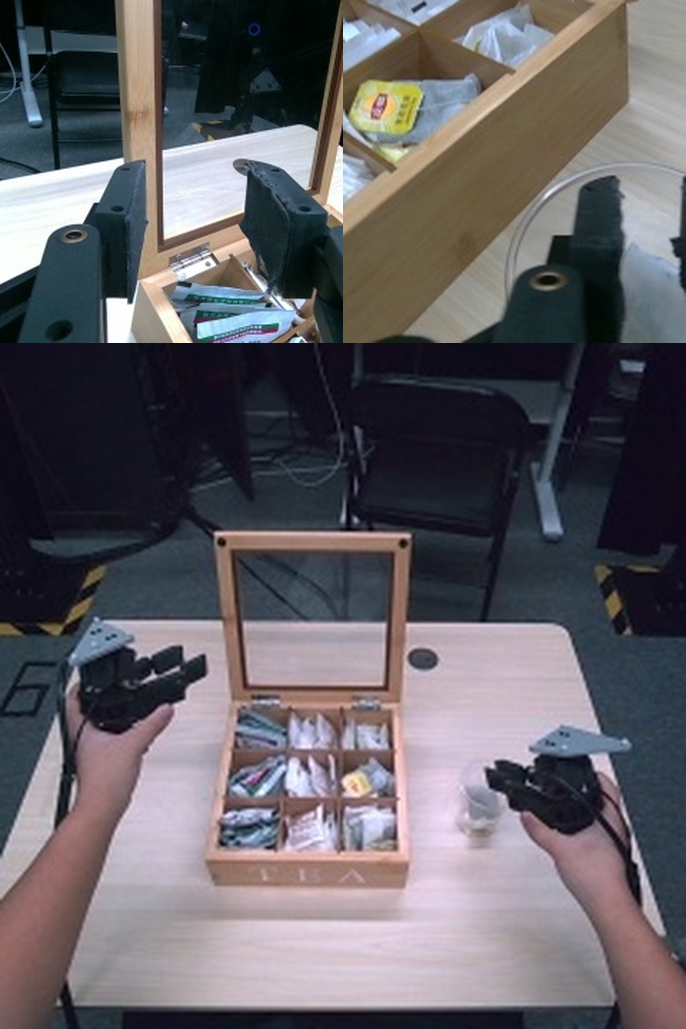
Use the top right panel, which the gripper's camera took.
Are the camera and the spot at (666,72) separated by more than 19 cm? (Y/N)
Y

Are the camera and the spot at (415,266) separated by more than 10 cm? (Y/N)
Y

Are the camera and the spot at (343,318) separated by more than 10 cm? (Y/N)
Y

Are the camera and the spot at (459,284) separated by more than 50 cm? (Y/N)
N

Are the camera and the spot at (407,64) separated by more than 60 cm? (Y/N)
N

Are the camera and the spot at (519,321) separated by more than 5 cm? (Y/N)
Y

